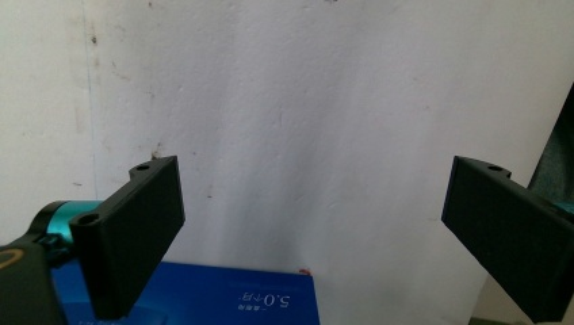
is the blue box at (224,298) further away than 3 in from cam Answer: yes
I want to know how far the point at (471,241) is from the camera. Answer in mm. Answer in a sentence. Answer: Measured from the camera, the point at (471,241) is 88 mm away.
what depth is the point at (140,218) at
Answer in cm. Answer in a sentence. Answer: Along the camera's viewing axis, the point at (140,218) is 7.6 cm out.
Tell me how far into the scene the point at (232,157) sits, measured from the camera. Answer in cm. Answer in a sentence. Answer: The z-distance from the camera to the point at (232,157) is 19.2 cm.
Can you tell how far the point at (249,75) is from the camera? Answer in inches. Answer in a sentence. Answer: The distance between the lens and the point at (249,75) is 6.9 in.
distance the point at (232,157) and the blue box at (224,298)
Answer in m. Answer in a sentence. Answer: The real-world distance between the point at (232,157) and the blue box at (224,298) is approximately 0.092 m.
